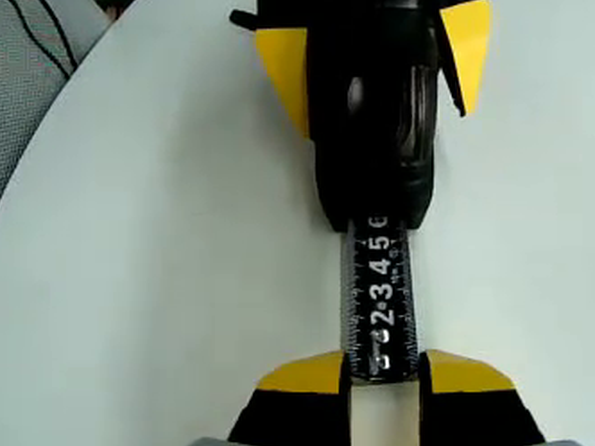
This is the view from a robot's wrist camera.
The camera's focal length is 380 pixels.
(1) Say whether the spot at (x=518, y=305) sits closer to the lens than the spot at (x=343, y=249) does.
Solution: Yes
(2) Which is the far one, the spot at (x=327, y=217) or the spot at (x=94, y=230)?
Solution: spot at (x=94, y=230)
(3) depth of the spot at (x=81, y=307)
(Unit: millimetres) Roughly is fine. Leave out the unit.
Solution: 166
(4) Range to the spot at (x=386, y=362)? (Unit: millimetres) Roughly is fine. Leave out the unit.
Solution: 114
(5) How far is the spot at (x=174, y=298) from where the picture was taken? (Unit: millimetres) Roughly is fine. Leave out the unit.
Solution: 159
